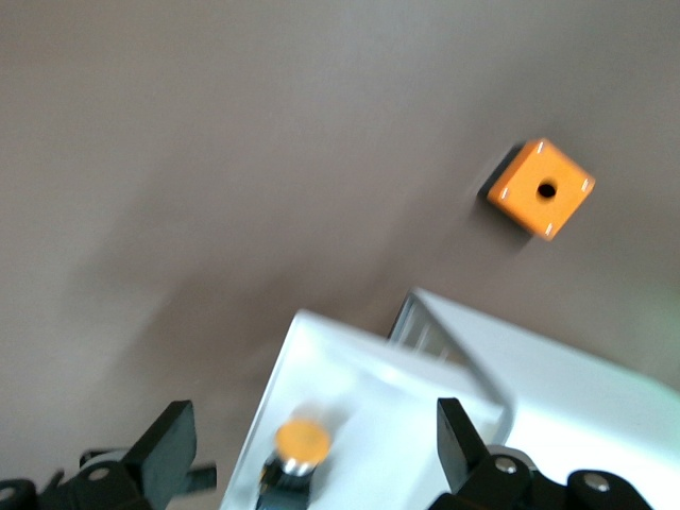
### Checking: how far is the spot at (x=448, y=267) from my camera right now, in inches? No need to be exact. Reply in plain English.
Seen from the camera, the spot at (x=448, y=267) lies at a depth of 20 inches.

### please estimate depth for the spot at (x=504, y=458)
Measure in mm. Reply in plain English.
From the viewpoint of this photo, the spot at (x=504, y=458) is 106 millimeters away.

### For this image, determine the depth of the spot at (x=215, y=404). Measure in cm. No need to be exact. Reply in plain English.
In camera coordinates, the spot at (x=215, y=404) has a depth of 54 centimeters.

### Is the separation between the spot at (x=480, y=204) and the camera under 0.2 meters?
No

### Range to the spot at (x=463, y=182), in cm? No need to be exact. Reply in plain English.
The distance from the camera to the spot at (x=463, y=182) is 49 centimeters.

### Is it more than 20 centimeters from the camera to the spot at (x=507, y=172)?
Yes

